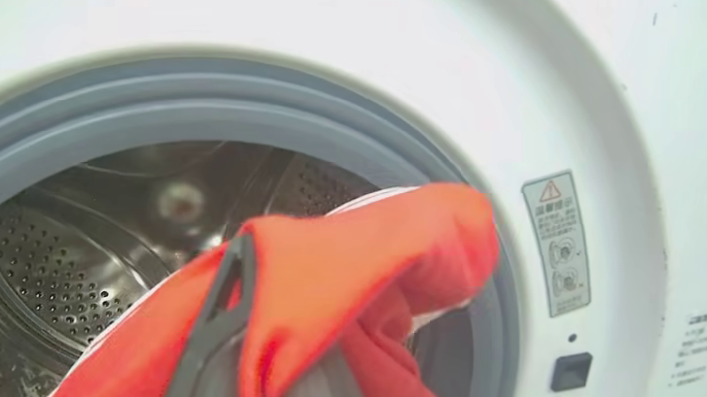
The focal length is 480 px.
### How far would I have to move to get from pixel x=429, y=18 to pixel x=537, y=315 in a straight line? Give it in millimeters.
about 167 mm

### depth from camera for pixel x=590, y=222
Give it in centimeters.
about 26 cm

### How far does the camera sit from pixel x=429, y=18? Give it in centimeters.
about 20 cm

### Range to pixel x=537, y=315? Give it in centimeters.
about 27 cm

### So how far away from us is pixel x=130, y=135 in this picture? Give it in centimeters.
about 17 cm

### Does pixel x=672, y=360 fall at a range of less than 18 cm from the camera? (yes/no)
no

